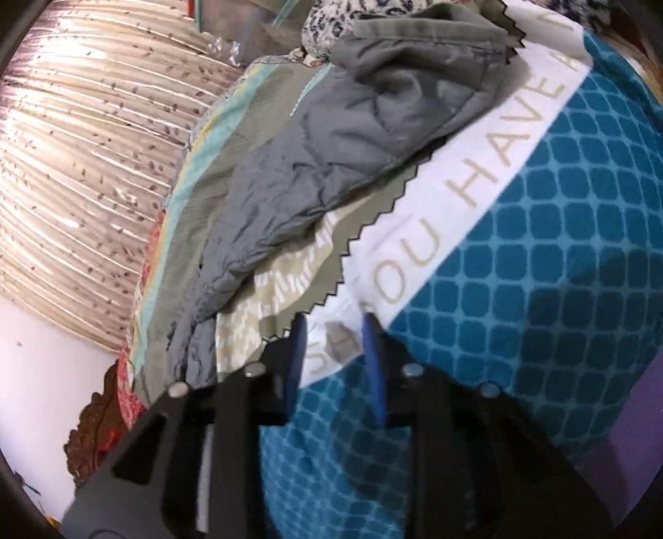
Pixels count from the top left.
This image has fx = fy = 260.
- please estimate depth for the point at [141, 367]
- 786 millimetres
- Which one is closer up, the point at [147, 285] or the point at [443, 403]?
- the point at [443, 403]
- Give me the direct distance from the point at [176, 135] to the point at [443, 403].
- 1521 millimetres
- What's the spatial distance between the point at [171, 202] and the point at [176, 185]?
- 53 millimetres
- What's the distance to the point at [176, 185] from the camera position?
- 614 millimetres
